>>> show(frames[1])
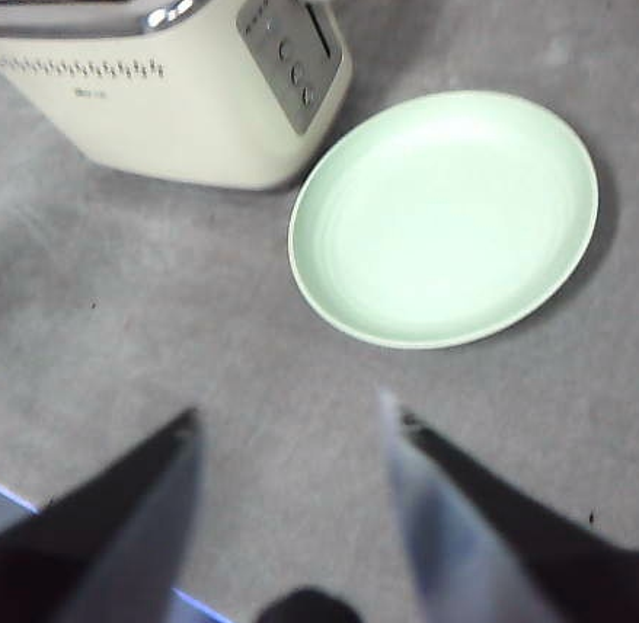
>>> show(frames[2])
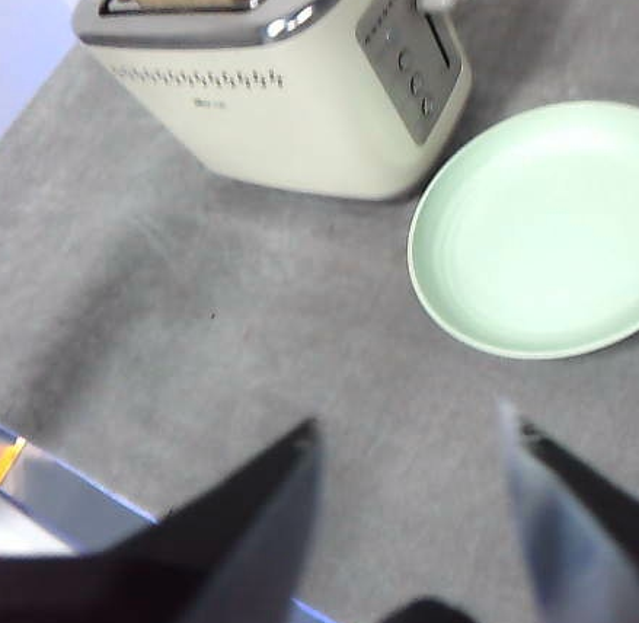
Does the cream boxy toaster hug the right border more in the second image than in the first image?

Yes.

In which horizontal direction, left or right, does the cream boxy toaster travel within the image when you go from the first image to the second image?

Right.

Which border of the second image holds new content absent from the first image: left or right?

Left.

